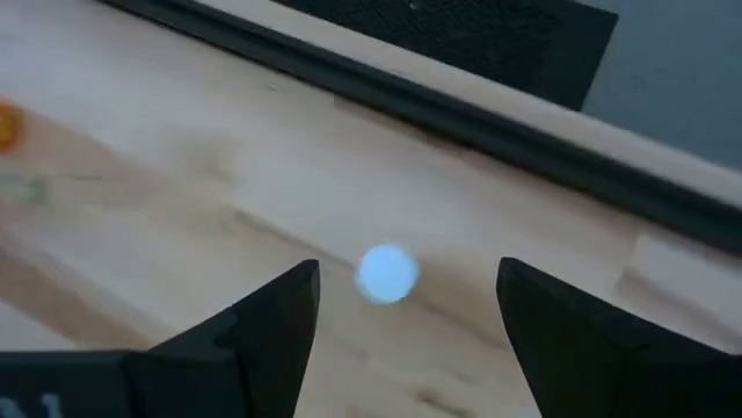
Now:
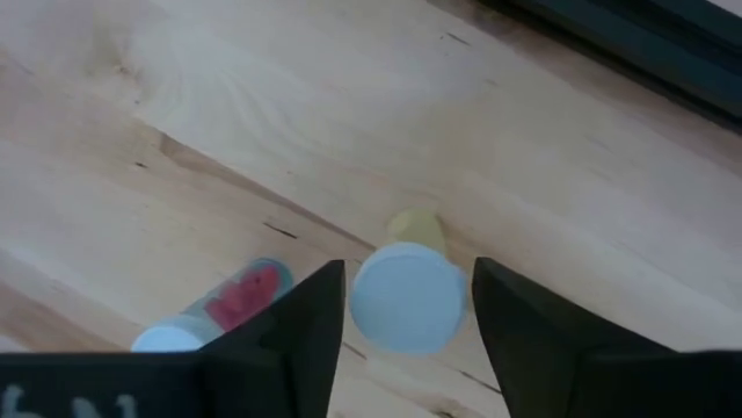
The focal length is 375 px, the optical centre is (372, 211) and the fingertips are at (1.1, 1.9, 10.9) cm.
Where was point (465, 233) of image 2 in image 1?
[437, 265]
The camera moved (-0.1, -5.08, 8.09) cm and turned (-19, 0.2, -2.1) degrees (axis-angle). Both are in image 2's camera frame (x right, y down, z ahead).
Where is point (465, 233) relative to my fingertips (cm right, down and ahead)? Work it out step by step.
In image 1: (437, 265)
Lens distortion: small
With the camera's turn undone = (437, 265) rotated by (19, -0.2, 2.1) degrees = (436, 142)
Parallax in y = 142 − 233 = -91 px
Pixels from centre = 142 − 211 = -69 px
Depth = (focal length × move down − pixels from centre × move ahead) / parallax = (375 × (-5.08) − (-69) × 8.09) / (-91) = (-1905 − (-558.21)) / (-91) = -1346.79 / (-91) = 14.8 cm
Right of the camera = (x − centre x) × depth / focal length = (465 − 372) × 14.8 / 375 = 3.7 cm
Down from the camera = (y − centre y) × depth / focal length = (233 − 211) × 14.8 / 375 = 0.9 cm
Offset = (right, down, depth) − fingertips = (3.7, 0.9, 14.8) − (1.1, 1.9, 10.9) = (2.6, -1.0, 3.9) cm
Would closing now pinch that exact spot? no
